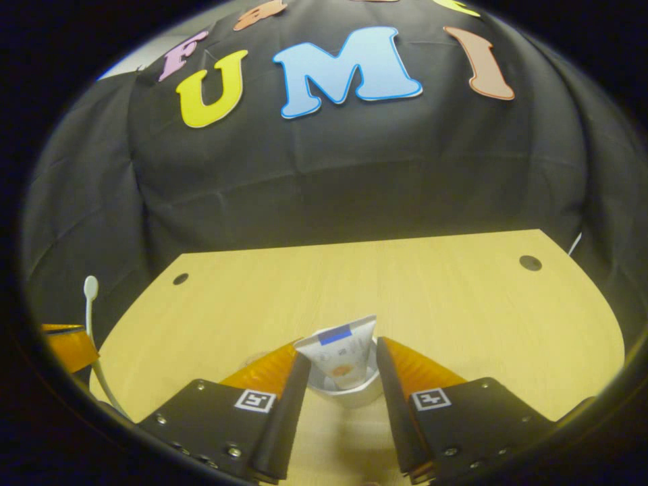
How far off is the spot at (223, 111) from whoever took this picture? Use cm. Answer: 47.2 centimetres
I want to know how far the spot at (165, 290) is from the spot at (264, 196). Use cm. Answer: 37.7 centimetres
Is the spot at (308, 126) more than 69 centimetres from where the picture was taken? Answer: No
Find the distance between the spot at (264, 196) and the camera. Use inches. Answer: 22.3 inches
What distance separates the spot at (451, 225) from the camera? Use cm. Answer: 47.0 centimetres
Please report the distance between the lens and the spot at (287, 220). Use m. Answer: 0.584 metres
